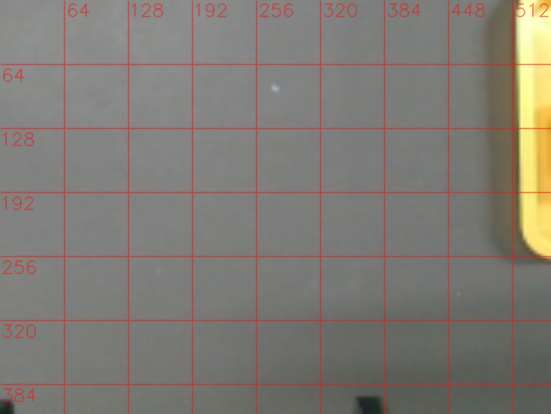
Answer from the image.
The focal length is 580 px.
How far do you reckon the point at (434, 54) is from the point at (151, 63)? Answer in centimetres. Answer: Best guess: 27.9 centimeters.
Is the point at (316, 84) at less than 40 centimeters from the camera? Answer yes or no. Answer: no
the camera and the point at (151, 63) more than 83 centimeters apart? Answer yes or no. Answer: no
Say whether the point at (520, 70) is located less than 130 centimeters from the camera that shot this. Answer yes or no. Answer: yes
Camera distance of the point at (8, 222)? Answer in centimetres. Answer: 58.5 centimeters from the camera.
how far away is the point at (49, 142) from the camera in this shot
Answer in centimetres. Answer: 57.8 centimeters from the camera.
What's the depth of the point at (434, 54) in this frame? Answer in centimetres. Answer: Around 58.0 centimeters.
